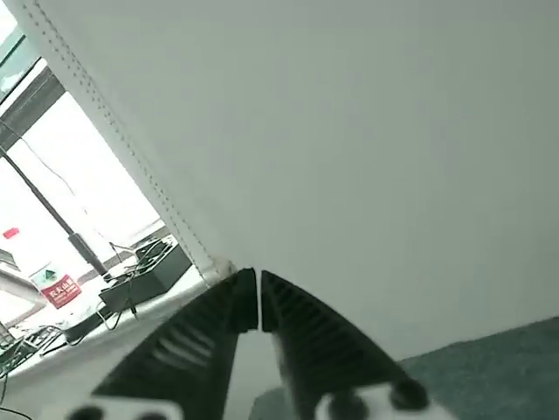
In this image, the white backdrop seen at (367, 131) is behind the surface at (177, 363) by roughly 16.0 in.
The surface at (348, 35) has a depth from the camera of 18.1 in.
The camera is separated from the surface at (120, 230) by 43.7 in.
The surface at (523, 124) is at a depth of 17.7 in.
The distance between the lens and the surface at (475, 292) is 22.0 in.
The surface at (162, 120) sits 21.7 in from the camera.
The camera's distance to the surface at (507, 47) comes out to 16.9 in.
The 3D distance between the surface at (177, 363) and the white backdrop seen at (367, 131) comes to 17.7 in.
